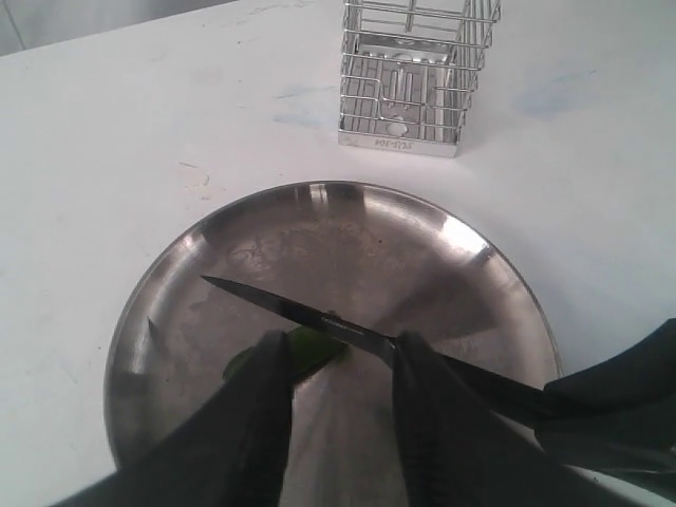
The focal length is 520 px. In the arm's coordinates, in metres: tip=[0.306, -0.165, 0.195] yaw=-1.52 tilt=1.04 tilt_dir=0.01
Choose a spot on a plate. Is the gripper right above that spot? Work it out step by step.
Plate: pixel (372, 254)
Where the gripper would land: below the picture
Error right in the picture ≈ 0.036 m
Error up in the picture ≈ 0.166 m
Picture right, in the arm's axes = (cos(yaw), sin(yaw)) = (cos(-1.52), sin(-1.52)) = (0.051, -0.999)
Picture up, in the arm's axes = (-sin(yaw), cos(yaw)) = (0.999, 0.051)
Move = error right * picture right + error up * picture up = 0.036 * (0.051, -0.999) + 0.166 * (0.999, 0.051) = (0.168, -0.027) m
Goal = tip + move = (0.306, -0.165) + (0.168, -0.027) = (0.474, -0.192) m
Length of the move = sqrt(0.168^2 + (-0.027)^2) = 0.170 m
Lined up (within 0.02 m)? 0.170 >= 0.02, so no
